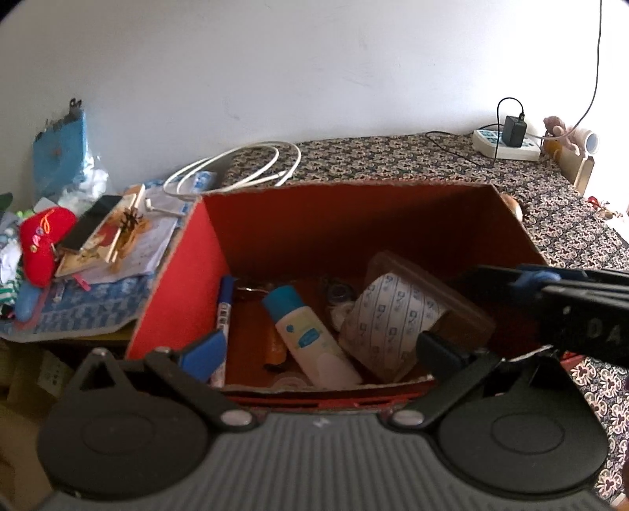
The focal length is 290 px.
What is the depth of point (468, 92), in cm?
54.6
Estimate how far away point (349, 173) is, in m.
0.500
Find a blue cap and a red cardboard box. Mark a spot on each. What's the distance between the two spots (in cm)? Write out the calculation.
Blue cap: pixel (282, 300), depth ≈ 28.1 cm
Red cardboard box: pixel (298, 231), depth ≈ 29.1 cm
Difference across the image ≈ 6.9 cm
Depth difference = 29.1 − 28.1 = 1.0 cm
Total distance = √(difference across the image² + depth difference²) = √(6.9² + 1.0²) = 7.0 cm
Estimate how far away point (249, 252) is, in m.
0.309
